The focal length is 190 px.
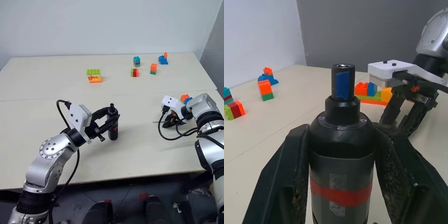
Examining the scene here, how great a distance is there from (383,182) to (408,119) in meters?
0.220

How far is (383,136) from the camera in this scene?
0.081 meters

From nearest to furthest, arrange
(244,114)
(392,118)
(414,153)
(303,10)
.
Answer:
(414,153) < (392,118) < (244,114) < (303,10)

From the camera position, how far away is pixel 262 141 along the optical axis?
0.328 metres

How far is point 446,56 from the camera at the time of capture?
249 millimetres

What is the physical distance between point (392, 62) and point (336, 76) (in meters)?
0.181

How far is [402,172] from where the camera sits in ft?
0.209

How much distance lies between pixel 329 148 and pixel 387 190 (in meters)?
0.029

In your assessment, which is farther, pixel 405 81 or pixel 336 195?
pixel 405 81

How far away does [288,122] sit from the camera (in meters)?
0.383

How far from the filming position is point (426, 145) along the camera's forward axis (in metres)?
0.286

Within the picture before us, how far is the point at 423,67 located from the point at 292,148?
242 mm

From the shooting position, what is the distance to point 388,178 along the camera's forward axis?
74mm

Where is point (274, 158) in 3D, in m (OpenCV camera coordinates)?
(-0.023, 0.017, 0.068)

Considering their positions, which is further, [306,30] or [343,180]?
[306,30]

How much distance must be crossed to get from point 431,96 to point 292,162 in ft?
0.801

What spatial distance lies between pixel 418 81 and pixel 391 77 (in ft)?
0.103

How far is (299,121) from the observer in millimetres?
381

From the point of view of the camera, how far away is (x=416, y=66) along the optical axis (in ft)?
0.745

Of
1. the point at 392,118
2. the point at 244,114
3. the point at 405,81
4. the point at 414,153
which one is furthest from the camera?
the point at 244,114

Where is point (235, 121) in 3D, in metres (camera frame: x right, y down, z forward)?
(-0.231, 0.021, 0.406)

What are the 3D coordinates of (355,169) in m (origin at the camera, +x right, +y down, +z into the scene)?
(0.008, 0.025, 0.081)

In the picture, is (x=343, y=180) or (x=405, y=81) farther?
(x=405, y=81)
